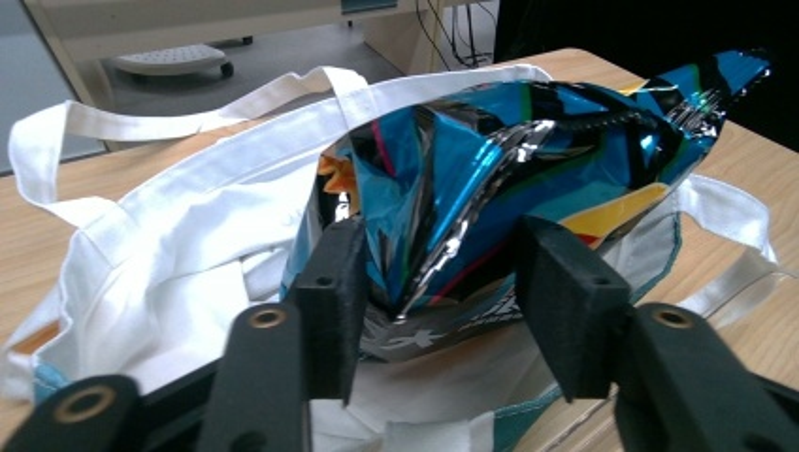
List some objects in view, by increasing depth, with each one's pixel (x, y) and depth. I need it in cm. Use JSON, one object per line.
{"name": "white tote bag", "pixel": [149, 287], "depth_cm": 20.7}
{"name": "white office chair base", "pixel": [187, 59], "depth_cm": 158.8}

